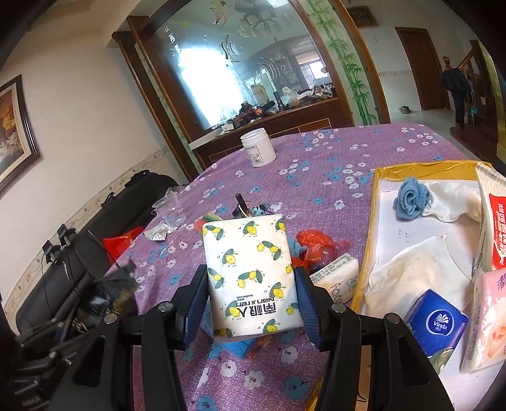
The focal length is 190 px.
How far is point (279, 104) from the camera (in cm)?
117.6
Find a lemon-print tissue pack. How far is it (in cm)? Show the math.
Location: (250, 271)
Opposite edges: (209, 282), (293, 273)
Apparent size = sqrt((293 - 209)**2 + (282 - 273)**2) = 84 px
Actual size ~ 4.9 cm
Depth = focal length * actual size / apparent size = 190 * 4.9 / 84 = 11.1 cm
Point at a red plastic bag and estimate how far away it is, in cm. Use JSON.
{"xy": [114, 246], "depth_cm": 91.8}
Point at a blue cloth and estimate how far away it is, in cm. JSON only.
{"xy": [413, 196], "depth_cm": 16.2}
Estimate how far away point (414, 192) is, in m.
0.16
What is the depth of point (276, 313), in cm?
9.8
